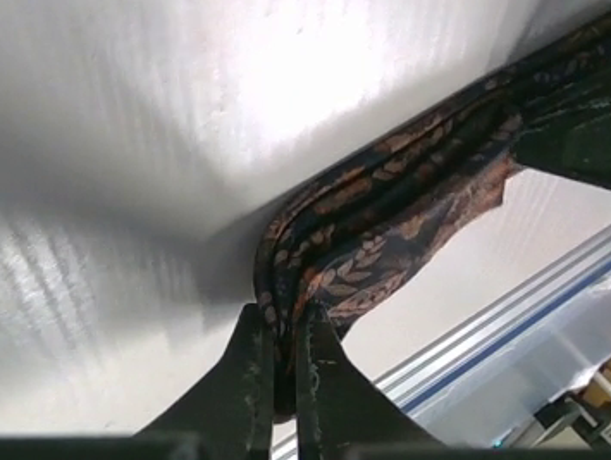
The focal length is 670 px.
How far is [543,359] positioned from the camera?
532mm

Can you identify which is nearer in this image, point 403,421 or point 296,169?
point 403,421

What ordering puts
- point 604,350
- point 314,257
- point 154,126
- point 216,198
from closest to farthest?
point 154,126 < point 216,198 < point 314,257 < point 604,350

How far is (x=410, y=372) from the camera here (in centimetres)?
31.1

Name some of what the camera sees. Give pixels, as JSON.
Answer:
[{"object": "folded brown-orange tie", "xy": [401, 209]}]

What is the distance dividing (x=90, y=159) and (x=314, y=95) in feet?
0.139

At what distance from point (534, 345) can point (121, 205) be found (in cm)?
39.4

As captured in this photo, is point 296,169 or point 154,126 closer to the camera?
point 154,126

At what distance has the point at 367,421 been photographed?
84 mm

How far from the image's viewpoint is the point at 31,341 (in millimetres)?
122

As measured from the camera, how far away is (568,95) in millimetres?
156

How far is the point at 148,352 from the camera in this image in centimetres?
15.1

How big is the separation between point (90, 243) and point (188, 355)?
0.194 feet

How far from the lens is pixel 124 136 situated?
0.100 metres

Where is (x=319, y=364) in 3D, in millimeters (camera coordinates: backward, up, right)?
(-107, -21, 2)

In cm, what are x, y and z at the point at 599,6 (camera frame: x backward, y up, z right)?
(-16.4, 5.4, 7.1)

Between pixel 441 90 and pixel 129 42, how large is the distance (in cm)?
7.9

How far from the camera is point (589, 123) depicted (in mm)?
153
